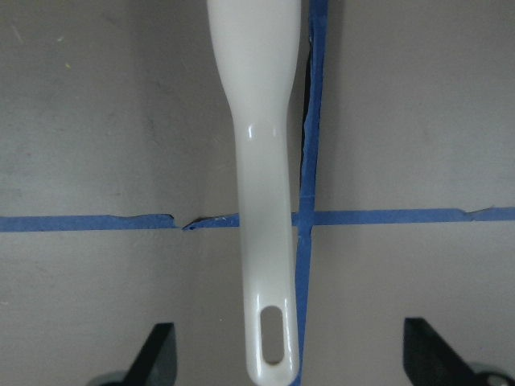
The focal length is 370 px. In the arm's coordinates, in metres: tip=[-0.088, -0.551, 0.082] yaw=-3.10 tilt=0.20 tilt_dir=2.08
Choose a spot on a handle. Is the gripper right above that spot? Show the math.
Handle: pixel (254, 34)
Where the gripper would land: (285, 322)
Error right in the image ≈ -0.009 m
Error up in the image ≈ 0.120 m
Image right, in the arm's axes = (cos(yaw), sin(yaw)) = (cos(-3.10), sin(-3.10)) = (-0.999, -0.042)
Image up, in the arm's axes = (-sin(yaw), cos(yaw)) = (0.042, -0.999)
Move = error right × image right + error up × image up = -0.009 × (-0.999, -0.042) + 0.120 × (0.042, -0.999) = (0.014, -0.120) m
New position = tip + move = (-0.088, -0.551) + (0.014, -0.120) = (-0.074, -0.671) m
Distance to move = √(0.014² + (-0.120)²) = 0.121 m
Lined up (within 0.02 m)? 0.121 ≥ 0.02, so no
